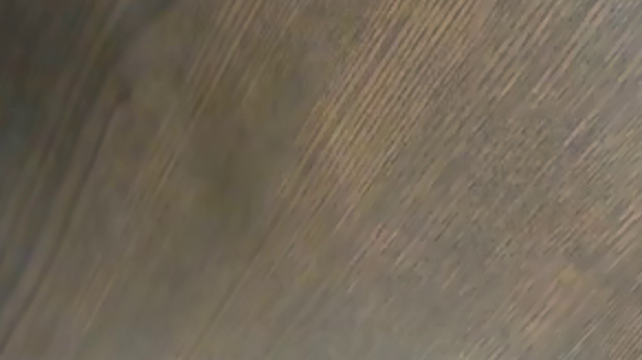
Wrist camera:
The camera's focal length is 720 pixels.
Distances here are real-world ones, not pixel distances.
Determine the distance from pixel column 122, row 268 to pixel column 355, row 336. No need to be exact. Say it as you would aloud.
one hundred six millimetres
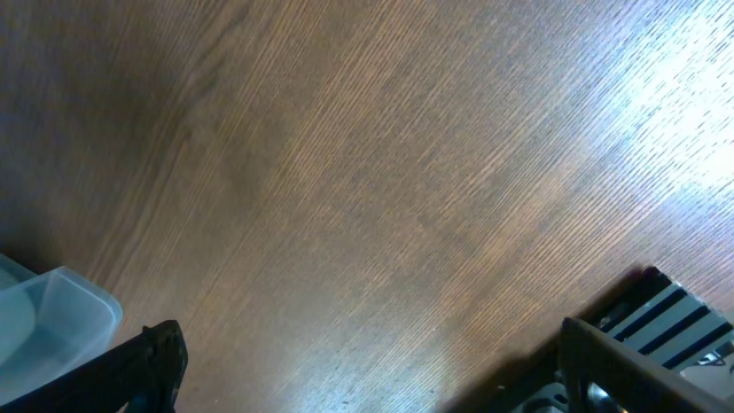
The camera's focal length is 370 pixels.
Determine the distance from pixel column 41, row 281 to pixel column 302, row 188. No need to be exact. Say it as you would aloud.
two hundred fifty-nine millimetres
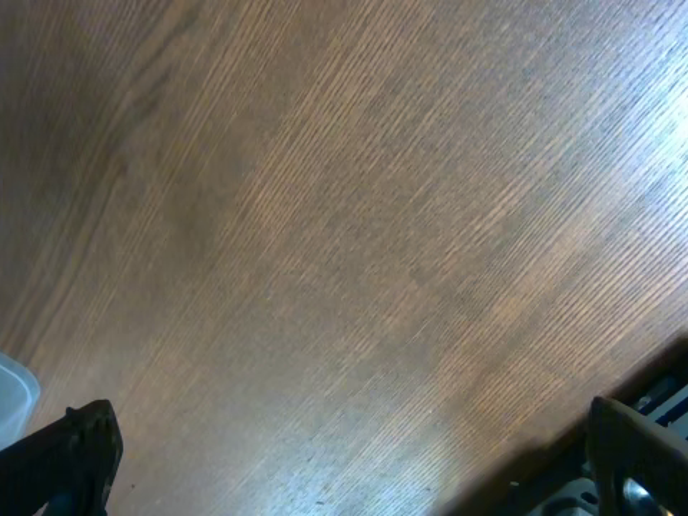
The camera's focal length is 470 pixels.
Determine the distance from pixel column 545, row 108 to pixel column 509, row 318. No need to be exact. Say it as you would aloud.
one hundred seventeen millimetres
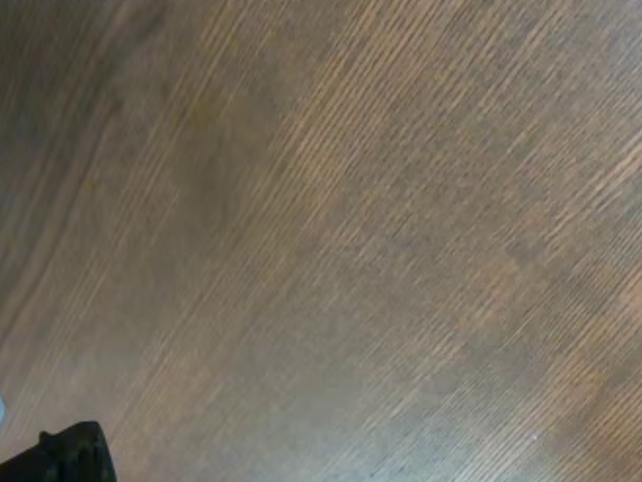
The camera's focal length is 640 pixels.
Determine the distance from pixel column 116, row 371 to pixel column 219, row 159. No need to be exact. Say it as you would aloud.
one hundred thirty-six millimetres
